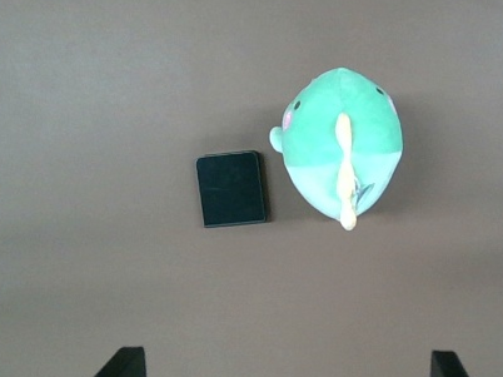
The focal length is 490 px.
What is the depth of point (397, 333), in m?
0.591
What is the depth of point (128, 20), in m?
0.544
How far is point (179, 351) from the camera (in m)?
0.601
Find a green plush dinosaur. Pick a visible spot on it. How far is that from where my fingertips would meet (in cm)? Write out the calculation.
Where the fingertips would meet: pixel (292, 362), depth ≈ 16.4 cm
Green plush dinosaur: pixel (337, 139), depth ≈ 37.6 cm
Ahead = object depth − fingertip depth = 37.6 − 16.4 = 21.2 cm
Right of the fingertips ≈ 2.0 cm
Down from the fingertips ≈ -9.6 cm
Distance = √(ahead² + right² + down²) = √(21.2² + 2.0² + (-9.6)²) = 23.4 cm
